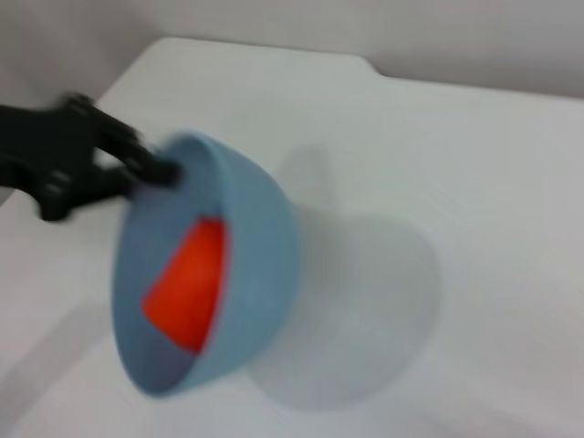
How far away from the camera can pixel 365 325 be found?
0.364 m

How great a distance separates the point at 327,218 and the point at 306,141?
0.328ft

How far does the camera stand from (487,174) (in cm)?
38.9

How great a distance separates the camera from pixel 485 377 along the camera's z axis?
0.309 m

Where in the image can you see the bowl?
(260, 241)

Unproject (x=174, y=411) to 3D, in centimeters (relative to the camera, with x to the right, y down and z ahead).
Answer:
(-8.8, 13.6, 39.8)

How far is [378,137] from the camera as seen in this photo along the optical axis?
0.464 meters

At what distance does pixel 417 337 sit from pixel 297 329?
87mm

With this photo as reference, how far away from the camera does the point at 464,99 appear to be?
442 millimetres

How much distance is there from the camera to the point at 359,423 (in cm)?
32.8

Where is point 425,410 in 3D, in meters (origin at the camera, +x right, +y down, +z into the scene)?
(0.072, 0.107, 0.314)

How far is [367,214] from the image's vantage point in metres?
0.420

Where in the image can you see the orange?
[187,284]

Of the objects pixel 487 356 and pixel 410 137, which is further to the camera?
pixel 410 137

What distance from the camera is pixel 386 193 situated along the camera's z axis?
1.388 feet

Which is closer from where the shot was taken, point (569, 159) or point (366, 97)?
point (569, 159)

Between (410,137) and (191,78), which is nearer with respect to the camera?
(410,137)

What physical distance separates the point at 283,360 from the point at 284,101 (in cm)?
28.3

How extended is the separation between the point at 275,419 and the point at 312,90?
322 mm
